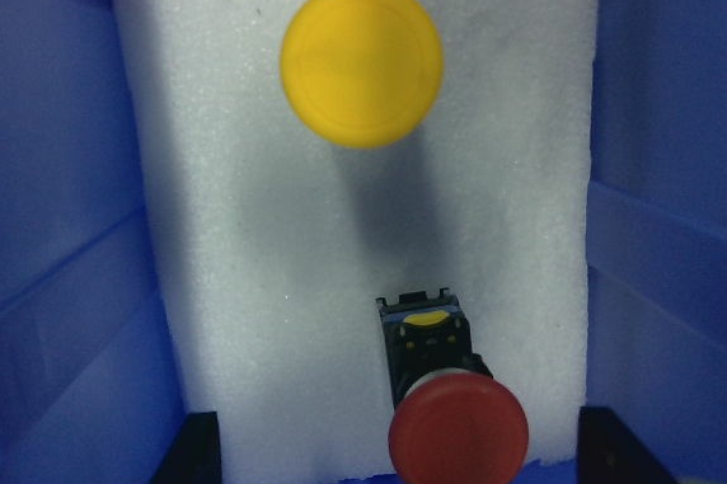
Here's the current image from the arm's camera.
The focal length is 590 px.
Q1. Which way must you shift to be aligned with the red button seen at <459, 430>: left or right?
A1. Going by the photo, right.

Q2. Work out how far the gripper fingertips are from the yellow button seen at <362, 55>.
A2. Around 97 mm, I'd say.

